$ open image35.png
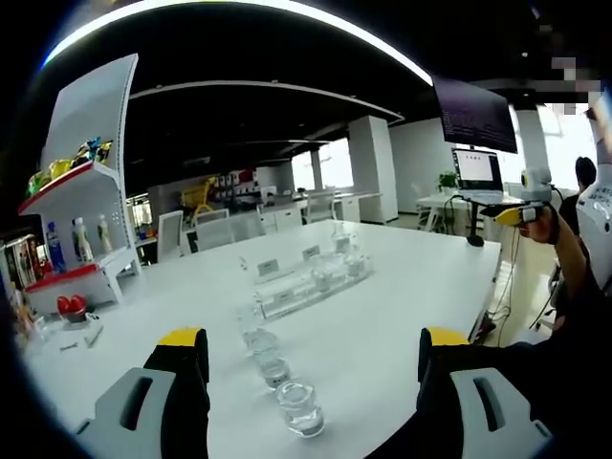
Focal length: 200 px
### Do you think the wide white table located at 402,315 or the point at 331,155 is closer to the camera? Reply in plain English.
The wide white table located at 402,315 is nearer.

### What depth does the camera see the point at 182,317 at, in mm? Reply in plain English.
The point at 182,317 sits about 417 millimetres away.

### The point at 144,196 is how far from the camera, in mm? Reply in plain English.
Looks like 3872 millimetres.

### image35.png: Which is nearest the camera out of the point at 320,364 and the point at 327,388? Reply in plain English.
I'd say the point at 327,388.

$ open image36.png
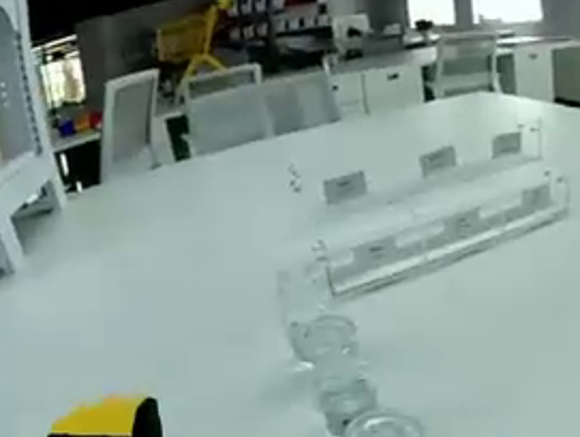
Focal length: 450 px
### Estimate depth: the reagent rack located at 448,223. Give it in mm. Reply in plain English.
Close to 493 millimetres.

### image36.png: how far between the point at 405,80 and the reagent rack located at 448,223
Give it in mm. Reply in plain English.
It comes to 2397 millimetres.

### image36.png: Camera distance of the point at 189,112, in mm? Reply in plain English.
Estimated at 1279 millimetres.

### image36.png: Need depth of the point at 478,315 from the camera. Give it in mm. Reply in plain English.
That's 393 millimetres.

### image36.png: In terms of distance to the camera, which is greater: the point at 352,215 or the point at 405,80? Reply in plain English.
The more distant is the point at 405,80.

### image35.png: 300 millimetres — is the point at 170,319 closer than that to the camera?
no

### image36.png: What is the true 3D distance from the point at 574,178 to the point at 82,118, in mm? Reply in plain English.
That's roughly 2794 millimetres.

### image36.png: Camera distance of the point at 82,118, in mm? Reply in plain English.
Estimated at 2672 millimetres.

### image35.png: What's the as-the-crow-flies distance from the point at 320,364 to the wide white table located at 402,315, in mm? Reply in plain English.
About 199 millimetres, straight-line.

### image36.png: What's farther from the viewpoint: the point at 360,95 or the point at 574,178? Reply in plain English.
That would be the point at 360,95.

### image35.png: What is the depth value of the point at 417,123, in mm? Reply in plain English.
Estimated at 4194 millimetres.

